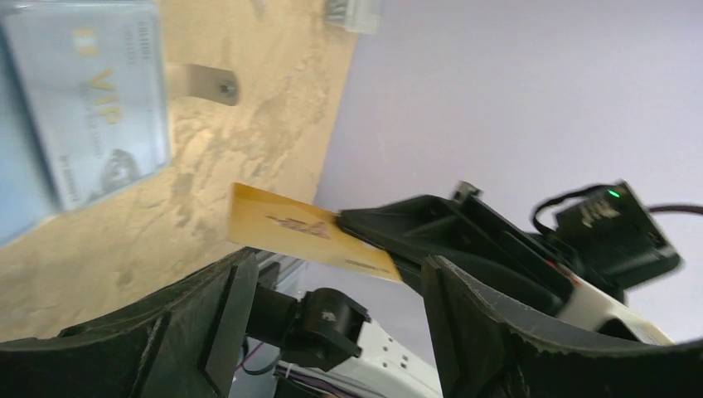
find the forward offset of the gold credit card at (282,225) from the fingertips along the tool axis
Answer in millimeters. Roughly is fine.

23 mm.

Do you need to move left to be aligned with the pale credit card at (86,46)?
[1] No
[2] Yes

[2]

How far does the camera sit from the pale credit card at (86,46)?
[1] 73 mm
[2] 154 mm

[2]

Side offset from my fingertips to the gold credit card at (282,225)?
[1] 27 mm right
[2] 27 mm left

[2]

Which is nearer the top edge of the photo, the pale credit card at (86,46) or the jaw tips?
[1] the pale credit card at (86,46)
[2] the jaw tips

[1]

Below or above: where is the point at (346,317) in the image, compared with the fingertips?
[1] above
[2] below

[2]

